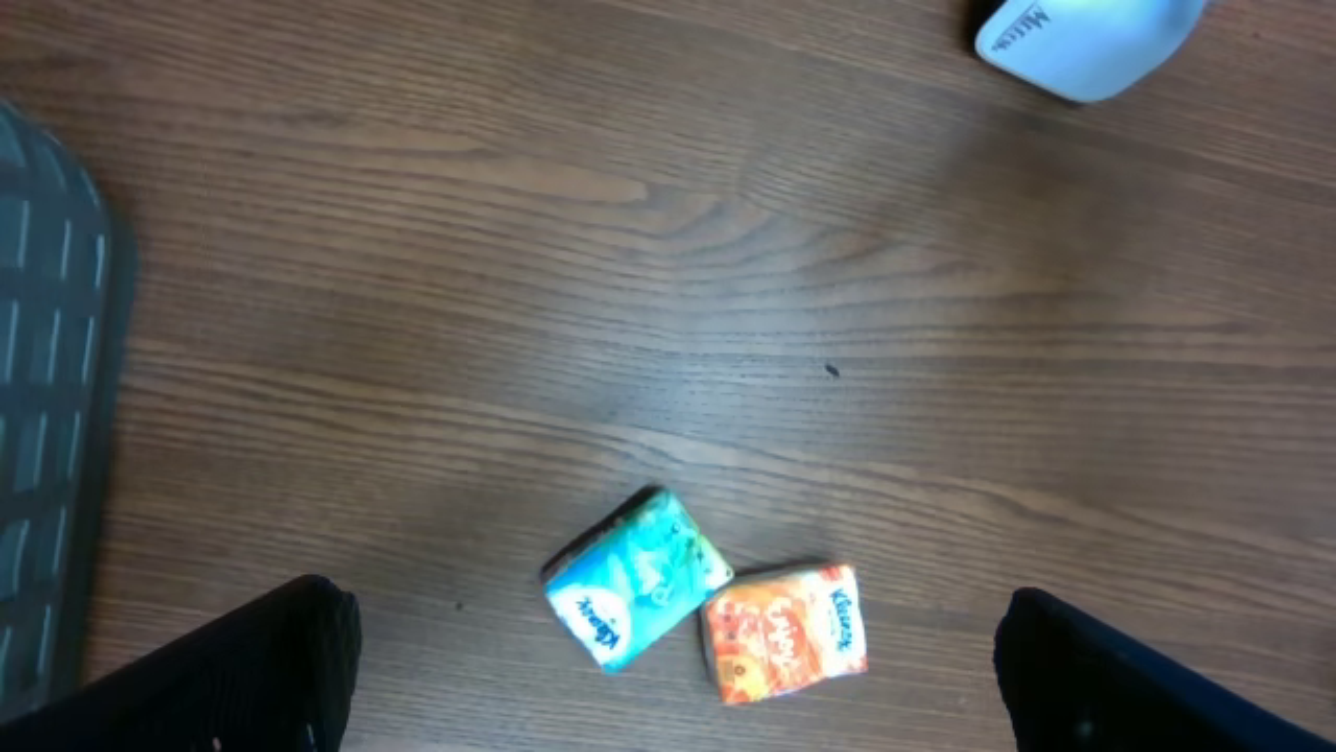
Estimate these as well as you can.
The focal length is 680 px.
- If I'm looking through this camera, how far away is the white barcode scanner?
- approx. 343 mm
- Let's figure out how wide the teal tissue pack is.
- approx. 73 mm
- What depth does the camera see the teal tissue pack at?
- approx. 310 mm
